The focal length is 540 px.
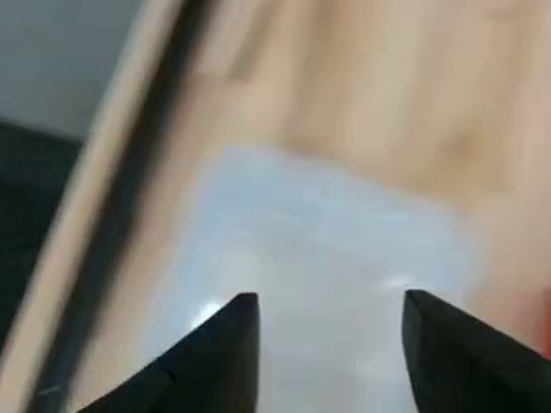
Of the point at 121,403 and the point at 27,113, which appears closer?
the point at 121,403

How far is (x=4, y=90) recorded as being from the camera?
1.283 m

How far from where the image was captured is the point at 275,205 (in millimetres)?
371

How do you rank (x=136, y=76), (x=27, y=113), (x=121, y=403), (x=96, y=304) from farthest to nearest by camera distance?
(x=27, y=113) > (x=136, y=76) > (x=96, y=304) > (x=121, y=403)

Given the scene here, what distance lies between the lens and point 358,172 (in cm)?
38.3

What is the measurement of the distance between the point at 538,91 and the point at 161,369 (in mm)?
417

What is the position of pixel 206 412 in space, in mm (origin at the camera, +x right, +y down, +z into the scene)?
(-8, 24, 62)

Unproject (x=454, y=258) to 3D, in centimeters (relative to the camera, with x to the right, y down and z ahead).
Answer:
(12.5, 3.7, 37.2)

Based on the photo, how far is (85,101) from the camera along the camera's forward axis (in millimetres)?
1293

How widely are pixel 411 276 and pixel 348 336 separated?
0.198 ft

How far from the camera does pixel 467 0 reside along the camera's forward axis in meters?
0.426

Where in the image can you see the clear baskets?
(318,276)

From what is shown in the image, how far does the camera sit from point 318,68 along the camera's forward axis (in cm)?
40.2

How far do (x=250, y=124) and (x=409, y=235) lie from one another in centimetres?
13.7

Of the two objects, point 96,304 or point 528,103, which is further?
point 528,103

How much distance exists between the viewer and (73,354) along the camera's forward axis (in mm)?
331

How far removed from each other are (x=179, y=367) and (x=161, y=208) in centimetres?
30.0

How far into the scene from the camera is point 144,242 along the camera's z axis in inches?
14.08
